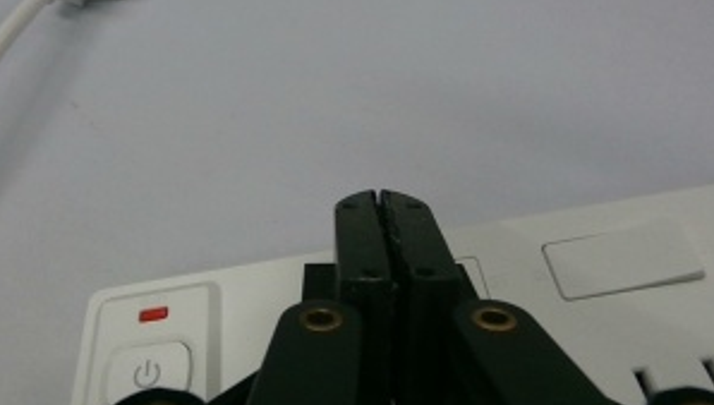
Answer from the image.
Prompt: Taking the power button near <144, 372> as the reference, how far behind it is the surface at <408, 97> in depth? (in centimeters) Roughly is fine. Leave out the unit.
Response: 8

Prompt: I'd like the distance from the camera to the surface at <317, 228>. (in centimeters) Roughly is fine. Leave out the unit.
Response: 15

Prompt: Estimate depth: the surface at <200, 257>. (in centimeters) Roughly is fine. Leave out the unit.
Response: 15

